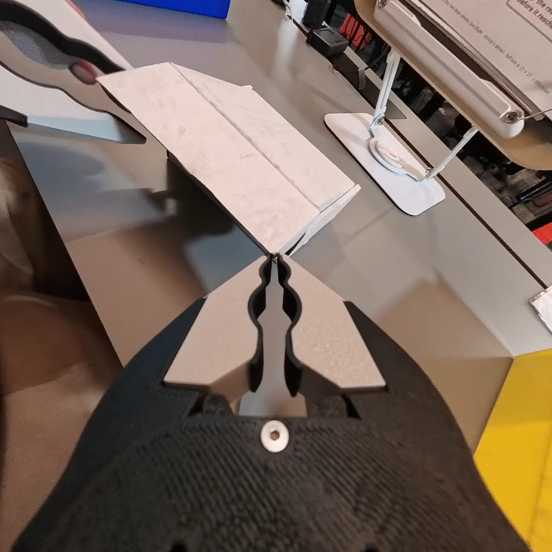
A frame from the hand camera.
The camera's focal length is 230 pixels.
1. So how far away from us is the spot at pixel (146, 63) in this picture, in centimeters? Roughly is fine.
About 28 cm from the camera.
2. I wonder if the spot at pixel (38, 235) is further away from the camera than the spot at pixel (268, 402). (Y/N)
Y.
3. depth from camera for the spot at pixel (94, 158)
(in centimeters) Roughly is fine.
Around 20 cm.
